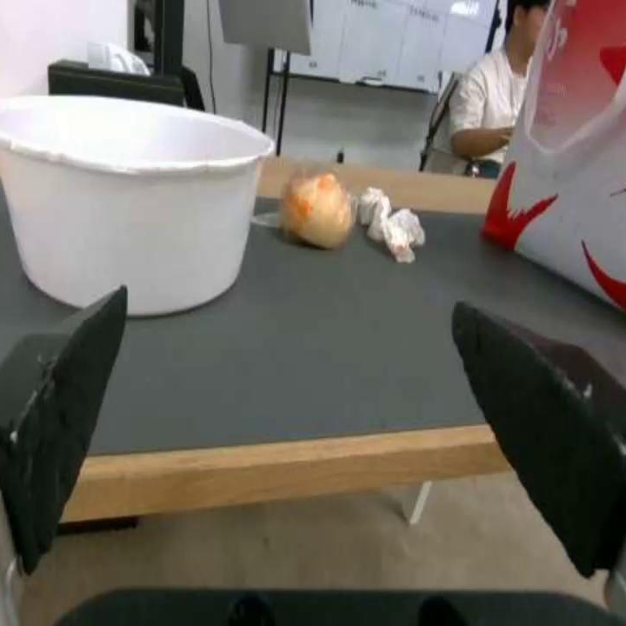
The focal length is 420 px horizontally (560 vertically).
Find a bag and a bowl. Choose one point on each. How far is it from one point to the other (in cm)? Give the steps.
Bag: at (604, 148), depth ≈ 41.7 cm
Bowl: at (129, 200), depth ≈ 28.2 cm
Offset in the image plane ≈ 43.7 cm
Depth offset = 41.7 - 28.2 = 13.5 cm
Total distance = √(offset in the image plane² + depth offset²) = √(43.7² + 13.5²) = 45.7 cm
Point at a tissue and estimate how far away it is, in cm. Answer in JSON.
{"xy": [390, 224], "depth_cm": 50.7}
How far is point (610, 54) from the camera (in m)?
0.393
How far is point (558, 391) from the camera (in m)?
0.088
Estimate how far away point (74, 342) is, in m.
0.097
